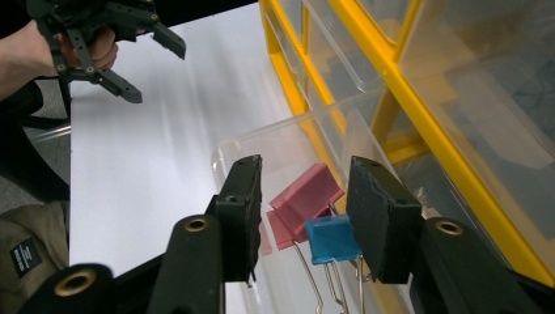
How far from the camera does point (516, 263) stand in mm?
101

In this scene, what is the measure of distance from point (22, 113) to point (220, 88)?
28.7cm

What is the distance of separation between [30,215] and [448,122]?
1.889 feet

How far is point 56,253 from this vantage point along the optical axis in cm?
39.8

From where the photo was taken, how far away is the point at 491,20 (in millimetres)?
89

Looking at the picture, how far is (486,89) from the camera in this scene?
97 millimetres

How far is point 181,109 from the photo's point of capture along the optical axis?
16.34 inches

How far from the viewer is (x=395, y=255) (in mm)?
76

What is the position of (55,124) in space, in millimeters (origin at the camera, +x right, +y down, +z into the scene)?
(-945, -142, 1204)

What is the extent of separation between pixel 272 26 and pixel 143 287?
334 millimetres

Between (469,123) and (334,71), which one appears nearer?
(469,123)

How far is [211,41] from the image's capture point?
48.1 cm

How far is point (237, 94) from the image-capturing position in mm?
420

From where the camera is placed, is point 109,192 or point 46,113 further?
point 46,113

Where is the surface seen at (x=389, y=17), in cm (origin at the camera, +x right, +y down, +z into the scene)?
(5.5, -6.8, 13.7)

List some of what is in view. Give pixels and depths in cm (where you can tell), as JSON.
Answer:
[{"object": "black label", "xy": [26, 250], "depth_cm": 38.6}, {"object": "blue binder clip", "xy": [330, 238], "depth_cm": 13.3}, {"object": "pink binder clip", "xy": [304, 192], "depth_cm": 17.2}, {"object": "drawer", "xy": [262, 139]}]

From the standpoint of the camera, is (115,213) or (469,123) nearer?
(469,123)

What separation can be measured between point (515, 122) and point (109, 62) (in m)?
0.371
